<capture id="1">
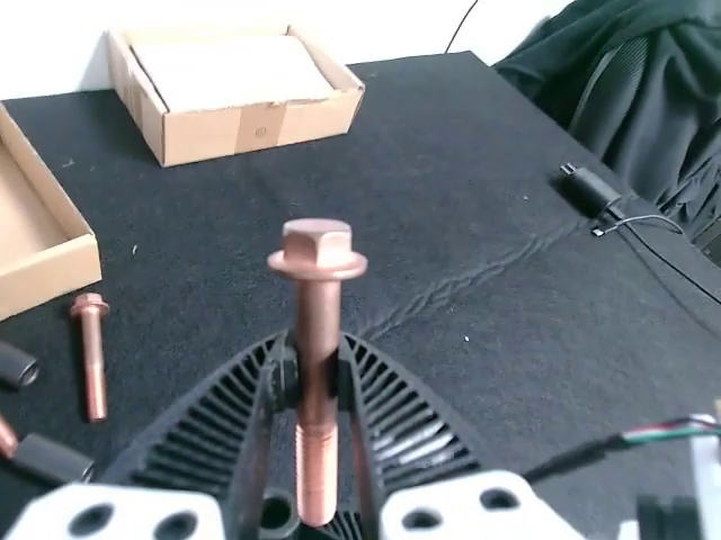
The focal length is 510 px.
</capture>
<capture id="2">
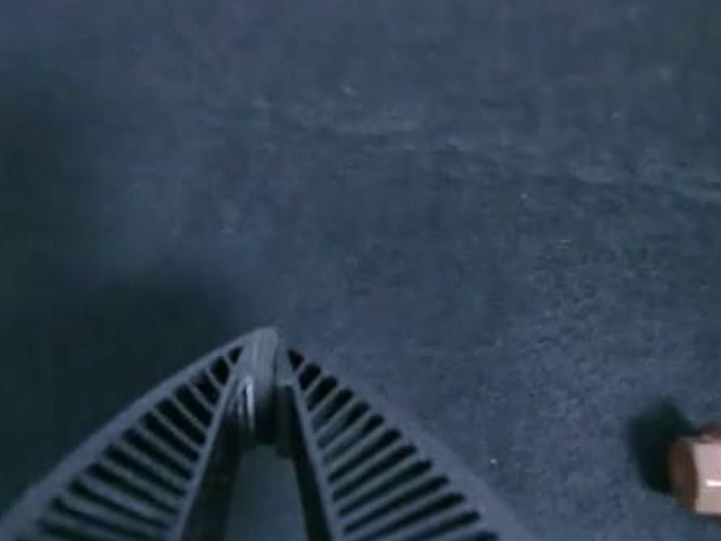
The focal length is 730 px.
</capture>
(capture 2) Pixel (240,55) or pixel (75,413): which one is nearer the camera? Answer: Pixel (75,413).
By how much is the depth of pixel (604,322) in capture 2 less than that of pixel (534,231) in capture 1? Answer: 28.4 cm.
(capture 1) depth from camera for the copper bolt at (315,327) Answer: Around 11.8 cm.
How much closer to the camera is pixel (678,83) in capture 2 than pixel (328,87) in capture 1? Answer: 24.1 cm.
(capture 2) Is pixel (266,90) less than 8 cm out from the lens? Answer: No.
